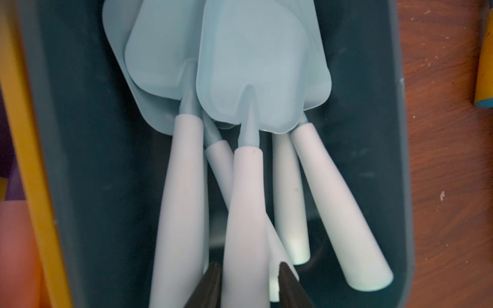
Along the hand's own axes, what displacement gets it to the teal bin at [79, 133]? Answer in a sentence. Shift 70 mm to the left, 65 mm up and 7 mm forward.
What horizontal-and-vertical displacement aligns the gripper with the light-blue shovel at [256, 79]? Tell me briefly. 6 mm to the right and 81 mm up, roughly.
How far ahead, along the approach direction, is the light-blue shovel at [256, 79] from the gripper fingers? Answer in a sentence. It's 64 mm.
